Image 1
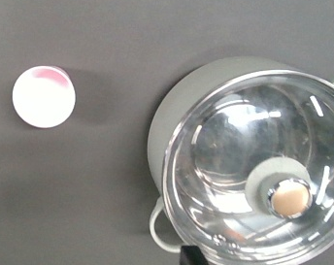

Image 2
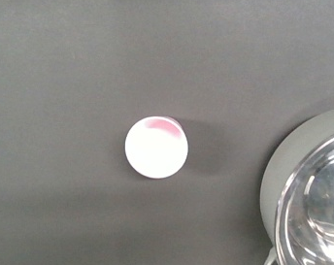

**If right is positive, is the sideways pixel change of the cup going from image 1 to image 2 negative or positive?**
positive

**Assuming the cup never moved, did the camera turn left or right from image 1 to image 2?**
left

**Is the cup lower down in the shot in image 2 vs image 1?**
yes

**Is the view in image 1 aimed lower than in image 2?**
yes

